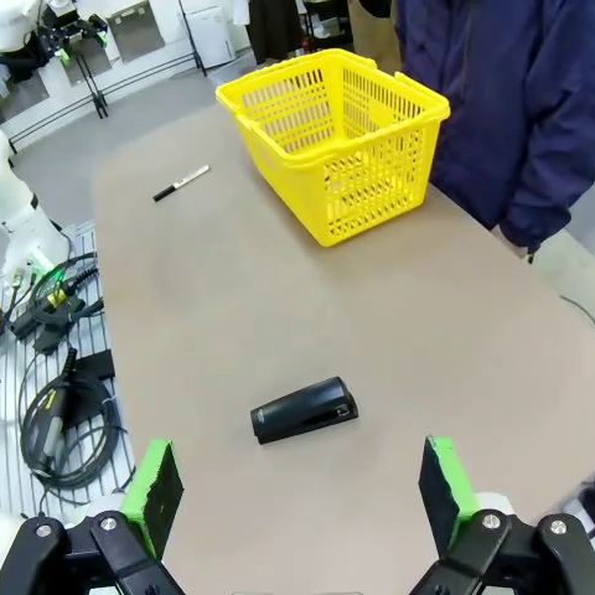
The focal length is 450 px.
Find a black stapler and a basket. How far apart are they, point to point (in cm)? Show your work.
Black stapler: pixel (305, 413), depth ≈ 47.4 cm
Basket: pixel (331, 124), depth ≈ 85.3 cm
Gap across the image ≈ 48.6 cm
Depth gap = 85.3 - 47.4 = 37.9 cm
Straight-line distance = √(gap across the image² + depth gap²) = √(48.6² + 37.9²) = 61.6 cm
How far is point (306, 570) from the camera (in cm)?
40.3
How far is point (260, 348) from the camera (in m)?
0.59
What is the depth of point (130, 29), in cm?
340.4
